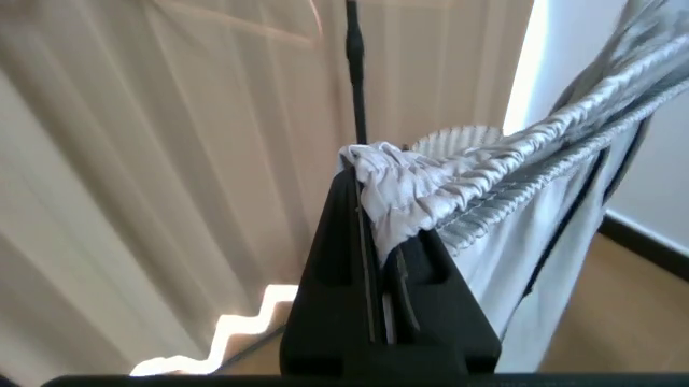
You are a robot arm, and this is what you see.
By my estimate, pixel (616, 227) is 45.8 inches from the camera.
The depth of pixel (293, 120) is 32.7 inches.
Pixel (269, 111) sits 30.6 inches from the camera.
